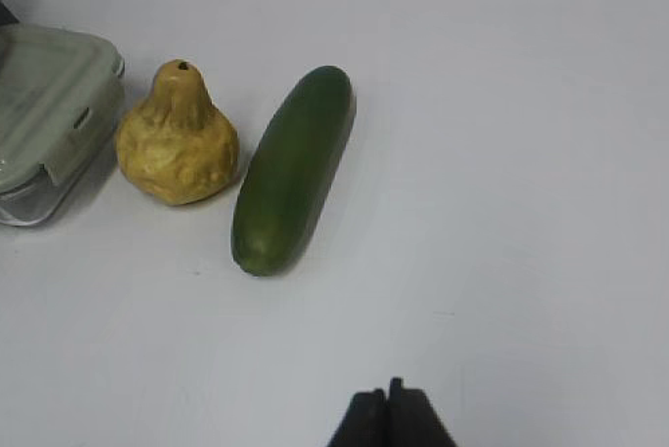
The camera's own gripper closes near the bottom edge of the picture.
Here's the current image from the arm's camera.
**How far to go forward till I'm level with the lunch box near <22, 114>?**
roughly 31.6 cm

**Where does the lunch box near <22, 114> sit laterally compared with the fingertips?**
21.4 cm to the left

**In the gripper frame, what's the up/down move from the current aim to the lunch box near <22, 114>?**
0.8 cm up

